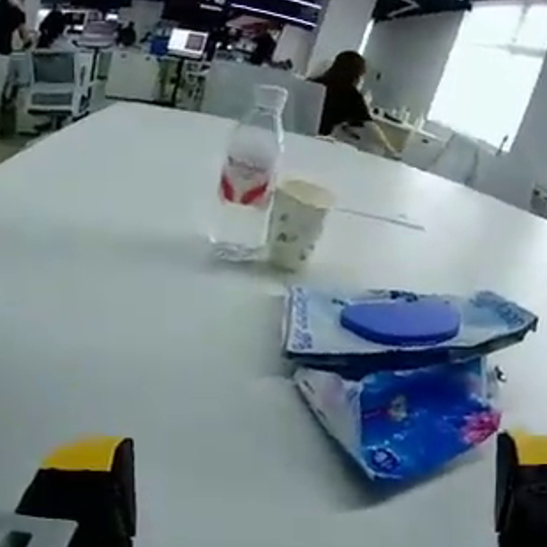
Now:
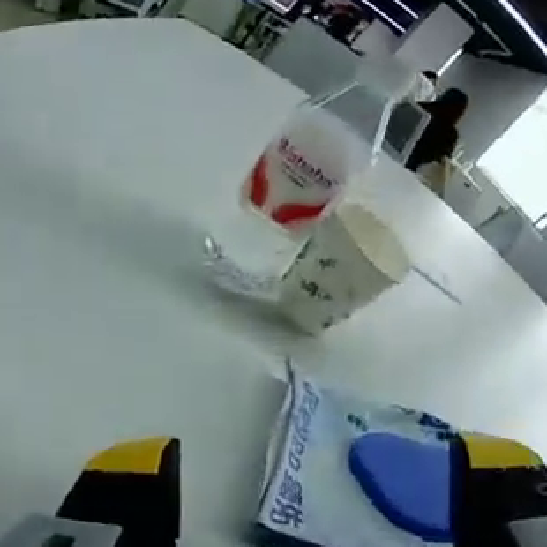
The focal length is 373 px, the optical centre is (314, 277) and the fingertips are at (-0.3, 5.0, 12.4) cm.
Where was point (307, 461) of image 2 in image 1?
[311, 324]
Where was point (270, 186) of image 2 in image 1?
[233, 186]
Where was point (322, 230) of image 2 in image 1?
[273, 200]
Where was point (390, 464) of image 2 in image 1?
[372, 317]
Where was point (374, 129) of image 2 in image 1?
[276, 129]
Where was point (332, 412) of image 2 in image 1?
[321, 301]
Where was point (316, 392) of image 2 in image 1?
[307, 293]
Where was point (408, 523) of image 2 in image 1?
[390, 339]
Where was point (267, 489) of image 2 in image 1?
[287, 337]
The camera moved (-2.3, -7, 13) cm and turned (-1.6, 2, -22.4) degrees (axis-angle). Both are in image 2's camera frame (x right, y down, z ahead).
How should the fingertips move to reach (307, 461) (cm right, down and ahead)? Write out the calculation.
Same point in image 1: (311, 324)
Lens distortion: too large to triangulate
Estimated depth ≈ 17.2 cm
Right of the camera ≈ -0.3 cm
Down from the camera ≈ 9.3 cm
From the fingertips = (right, down, depth) - fingertips = (-0.3, 9.3, 17.2) - (-0.3, 5.0, 12.4) = (0.0, 4.3, 4.8) cm
If I closed now, would that point be between the fingertips? no
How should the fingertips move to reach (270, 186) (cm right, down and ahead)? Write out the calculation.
Same point in image 1: (233, 186)
Lens distortion: too large to triangulate
Estimated depth ≈ 19.8 cm
Right of the camera ≈ -2.4 cm
Down from the camera ≈ -5.0 cm
From the fingertips = (right, down, depth) - fingertips = (-2.4, -5.0, 19.8) - (-0.3, 5.0, 12.4) = (-2.1, -10.0, 7.4) cm
If I closed now, would that point be between the fingertips? no
